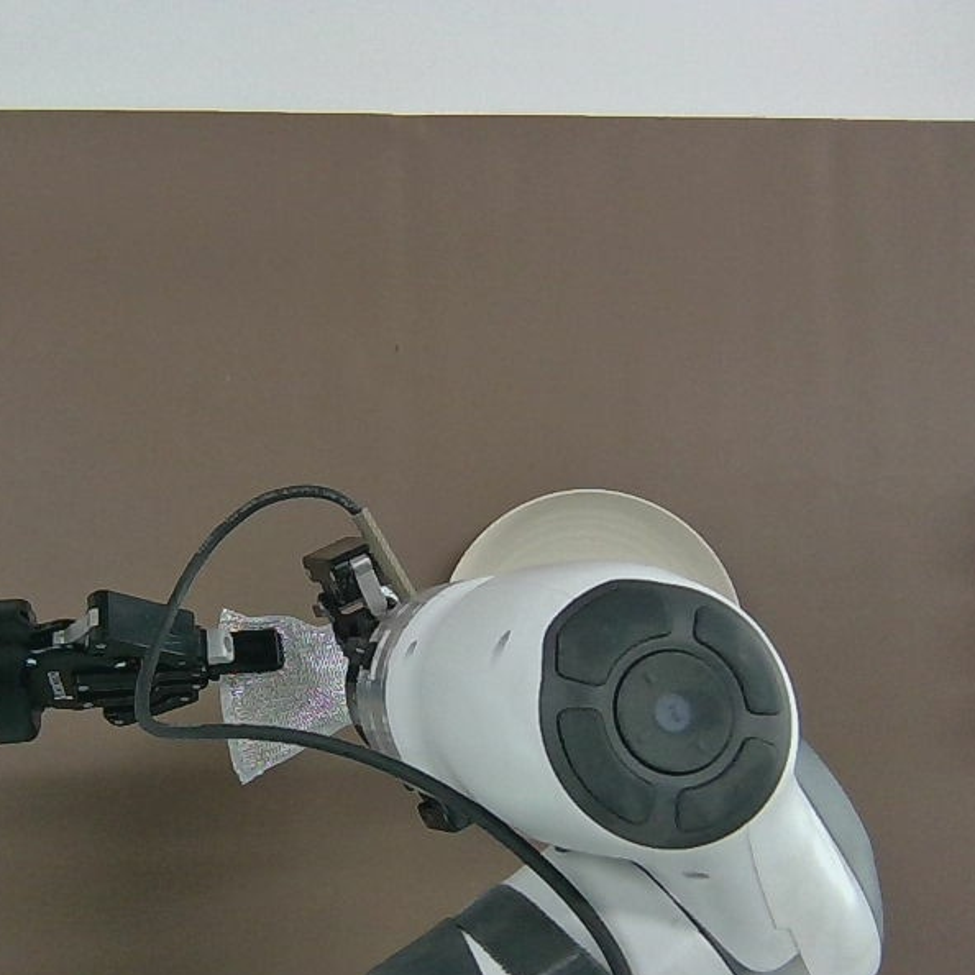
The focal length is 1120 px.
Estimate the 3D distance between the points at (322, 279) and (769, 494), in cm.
38.6
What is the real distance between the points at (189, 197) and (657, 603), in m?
0.711
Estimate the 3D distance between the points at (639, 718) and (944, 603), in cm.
66.9
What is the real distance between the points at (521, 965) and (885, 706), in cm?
62.2
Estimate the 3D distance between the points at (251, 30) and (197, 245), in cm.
18.9
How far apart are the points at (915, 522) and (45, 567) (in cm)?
66.7
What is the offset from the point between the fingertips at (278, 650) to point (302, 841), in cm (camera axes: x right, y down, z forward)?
-0.3, 15.4, 23.3
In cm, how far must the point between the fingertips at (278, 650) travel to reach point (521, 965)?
30.7
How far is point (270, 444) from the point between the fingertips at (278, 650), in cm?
30.7
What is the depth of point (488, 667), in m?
0.308
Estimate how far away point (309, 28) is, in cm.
91.4
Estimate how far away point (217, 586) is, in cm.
85.9
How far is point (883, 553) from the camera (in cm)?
85.8
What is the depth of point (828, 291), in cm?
88.5
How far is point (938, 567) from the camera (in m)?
0.855
